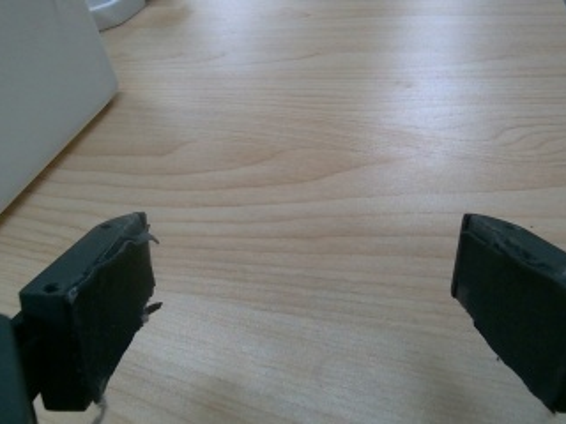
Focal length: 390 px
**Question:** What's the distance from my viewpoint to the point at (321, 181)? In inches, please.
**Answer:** 8.6

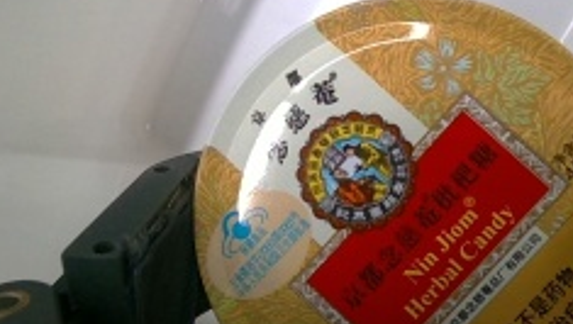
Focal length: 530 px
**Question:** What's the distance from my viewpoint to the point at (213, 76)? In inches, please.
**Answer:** 8.2

